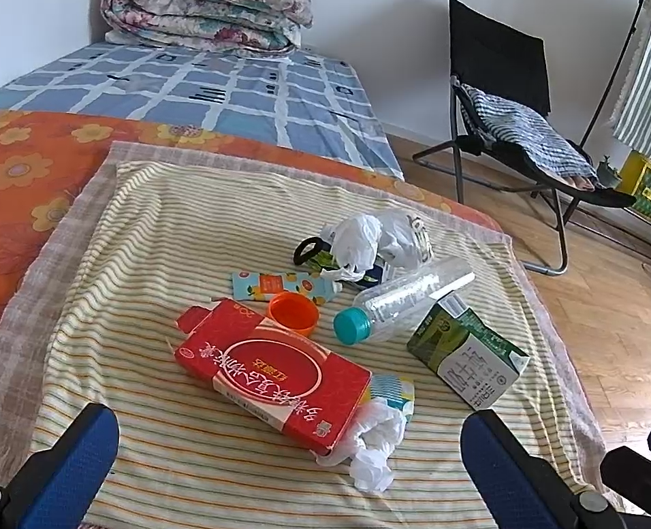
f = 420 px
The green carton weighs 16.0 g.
- Need depth of the folded quilt at pixel <210, 9> from the camera. (Unit: cm) Answer in a sentence.
- That's 120.2 cm.
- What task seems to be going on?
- Possibly picking up or sorting packaging and trash.
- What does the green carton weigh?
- The green carton weighs 16.0 g.
- What's the depth of the white plastic bag at pixel <366, 240> in this frame? (Unit: cm) Tell me briefly.
- Around 38.9 cm.
- Is distance camera to the black folding chair at pixel <509, 94> smaller than 60 cm? Return a boolean.
- False
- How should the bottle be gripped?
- Gently, to avoid crushing it.
- The striped cloth at pixel <176, 448> is how far from the camera? (Unit: cm) Tell me briefly.
- Around 26.2 cm.
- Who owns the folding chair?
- Can't tell from the photo.
